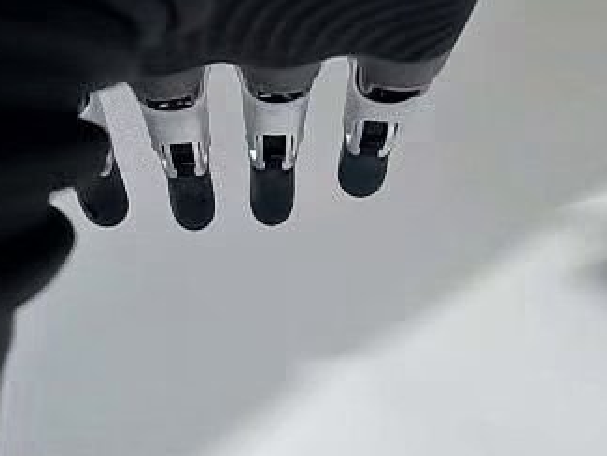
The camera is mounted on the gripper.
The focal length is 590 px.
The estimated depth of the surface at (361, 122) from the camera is 16.9 centimetres.
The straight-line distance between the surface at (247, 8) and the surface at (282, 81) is 5.5 centimetres.
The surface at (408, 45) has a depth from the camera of 9.6 centimetres.
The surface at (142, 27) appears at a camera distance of 6.5 centimetres.
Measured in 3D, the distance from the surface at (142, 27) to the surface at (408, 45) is 4.6 centimetres.
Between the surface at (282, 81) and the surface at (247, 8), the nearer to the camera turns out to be the surface at (247, 8).
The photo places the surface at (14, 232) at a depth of 6.2 centimetres.
